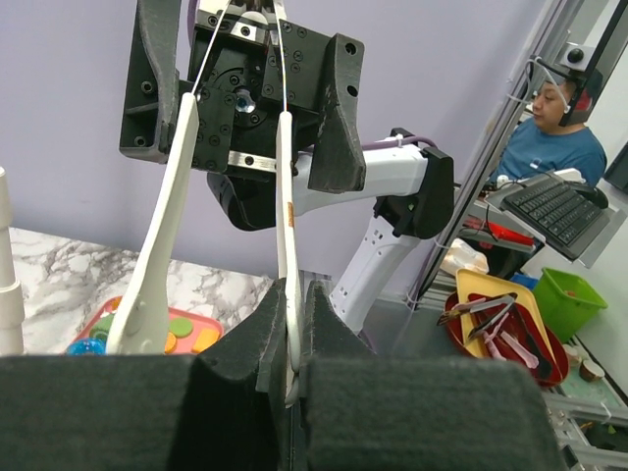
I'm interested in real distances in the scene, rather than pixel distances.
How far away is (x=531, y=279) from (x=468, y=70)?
2157 millimetres

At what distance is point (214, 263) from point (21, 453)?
0.909 metres

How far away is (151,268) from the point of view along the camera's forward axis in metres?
0.127

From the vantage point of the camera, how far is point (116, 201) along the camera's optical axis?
82.2cm

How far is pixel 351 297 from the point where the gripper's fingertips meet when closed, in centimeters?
41.7

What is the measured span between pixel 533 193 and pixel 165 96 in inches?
28.69

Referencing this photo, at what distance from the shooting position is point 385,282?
1.817 ft

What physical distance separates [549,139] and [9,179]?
1751 millimetres

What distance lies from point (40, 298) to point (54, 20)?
0.476 metres

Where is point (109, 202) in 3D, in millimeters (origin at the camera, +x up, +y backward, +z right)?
(81, -821, -447)

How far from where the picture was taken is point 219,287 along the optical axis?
82.9 cm

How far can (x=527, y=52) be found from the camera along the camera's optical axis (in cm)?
67.0

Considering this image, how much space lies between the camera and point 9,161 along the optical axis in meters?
0.765

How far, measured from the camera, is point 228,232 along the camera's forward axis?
2.843 ft

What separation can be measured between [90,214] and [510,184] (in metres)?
0.883

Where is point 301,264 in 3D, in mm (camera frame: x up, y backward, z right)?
(-58, -931, -37)

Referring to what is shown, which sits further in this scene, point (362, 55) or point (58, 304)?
point (58, 304)

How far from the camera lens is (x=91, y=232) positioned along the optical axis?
2.817 feet

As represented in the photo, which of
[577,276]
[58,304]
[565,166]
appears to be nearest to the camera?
[58,304]

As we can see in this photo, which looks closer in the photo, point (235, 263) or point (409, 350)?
point (409, 350)

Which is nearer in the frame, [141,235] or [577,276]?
[141,235]

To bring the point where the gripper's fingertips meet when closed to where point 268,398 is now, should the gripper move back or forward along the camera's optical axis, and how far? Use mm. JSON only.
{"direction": "back", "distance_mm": 82}

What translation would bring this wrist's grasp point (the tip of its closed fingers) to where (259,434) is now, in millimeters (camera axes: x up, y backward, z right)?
(-12, 89, -2)

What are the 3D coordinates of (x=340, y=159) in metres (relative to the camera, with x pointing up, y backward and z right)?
(0.044, -0.209, 0.012)

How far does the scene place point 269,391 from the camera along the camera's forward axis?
6.9cm

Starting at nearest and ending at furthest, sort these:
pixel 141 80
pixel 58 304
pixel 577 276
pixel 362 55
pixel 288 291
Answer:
pixel 288 291
pixel 141 80
pixel 362 55
pixel 58 304
pixel 577 276

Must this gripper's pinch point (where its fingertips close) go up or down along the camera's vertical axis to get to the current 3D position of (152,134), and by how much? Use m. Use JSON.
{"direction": "up", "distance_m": 0.076}
